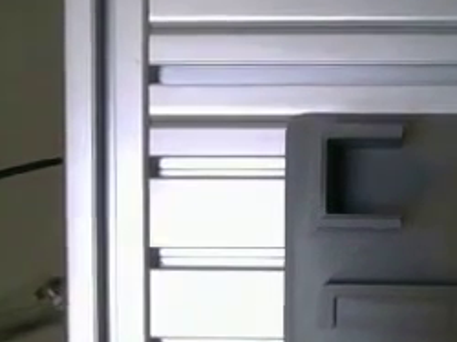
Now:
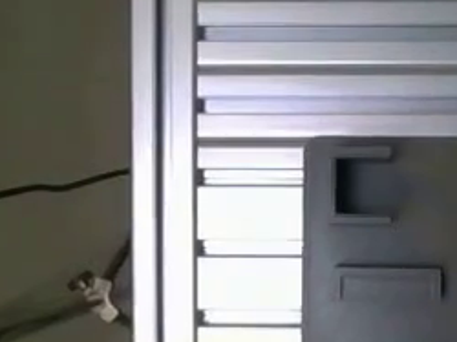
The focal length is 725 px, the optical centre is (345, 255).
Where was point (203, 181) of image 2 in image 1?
[158, 173]
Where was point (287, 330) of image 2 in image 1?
out of view
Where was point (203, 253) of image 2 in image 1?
[159, 264]
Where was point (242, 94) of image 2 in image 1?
[207, 59]
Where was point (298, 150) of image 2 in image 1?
[279, 132]
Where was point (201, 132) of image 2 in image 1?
[156, 109]
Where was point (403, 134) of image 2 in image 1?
[415, 110]
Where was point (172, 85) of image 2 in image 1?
[118, 48]
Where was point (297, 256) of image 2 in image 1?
[277, 269]
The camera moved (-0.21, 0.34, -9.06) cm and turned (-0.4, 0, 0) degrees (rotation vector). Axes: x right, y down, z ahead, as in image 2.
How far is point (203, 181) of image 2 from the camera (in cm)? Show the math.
Same point in image 1: (158, 173)
Lens distortion: small
With the camera's turn undone = (158, 173) rotated by (0.4, 0, 0) degrees = (158, 168)
Shift in x = 158 - 203 = -45 px
Pixels from centre = 158 - 345 = -187 px
Depth = (focal length × move right - pixels from centre × move ahead) / shift = (725 × (-0.21) - (-187) × (-9.06)) / (-45) = (-152.25 - 1694.22) / (-45) = -1846.47 / (-45) = 41.0 cm
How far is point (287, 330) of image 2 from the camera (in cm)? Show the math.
Same point in image 1: out of view, so can't triangulate
Depth ≈ 40.8 cm
